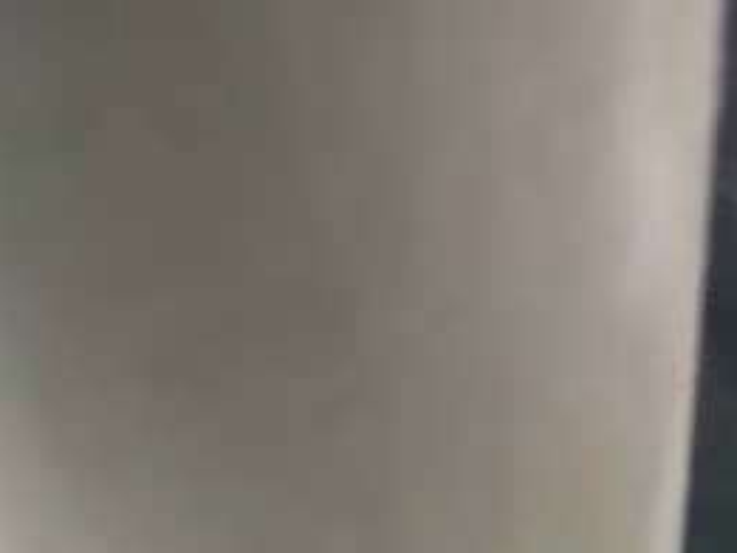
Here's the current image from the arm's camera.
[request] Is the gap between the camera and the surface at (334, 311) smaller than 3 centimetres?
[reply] no
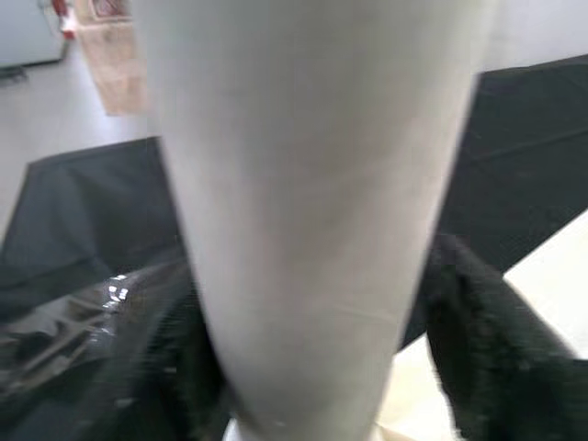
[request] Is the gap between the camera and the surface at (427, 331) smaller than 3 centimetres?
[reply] no
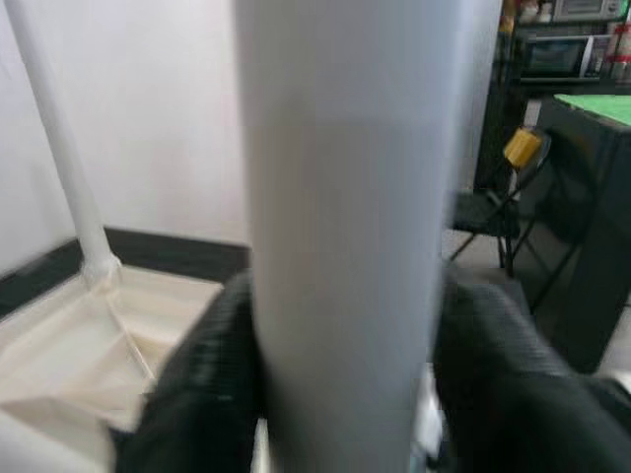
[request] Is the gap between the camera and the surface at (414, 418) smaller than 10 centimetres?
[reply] yes
